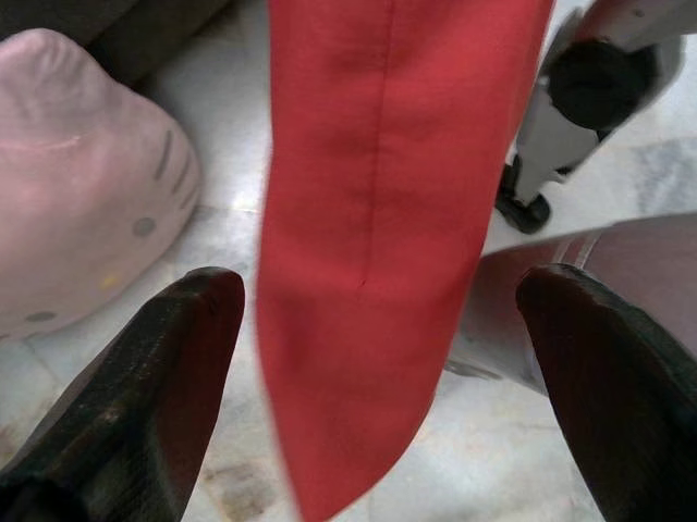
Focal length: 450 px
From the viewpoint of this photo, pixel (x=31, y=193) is 0.440 metres away.
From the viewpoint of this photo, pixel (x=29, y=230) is 0.421 metres away.
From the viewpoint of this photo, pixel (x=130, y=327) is 0.071 metres away.
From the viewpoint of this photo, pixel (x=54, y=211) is 0.450 metres away.
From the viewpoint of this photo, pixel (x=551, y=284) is 0.093 metres away.
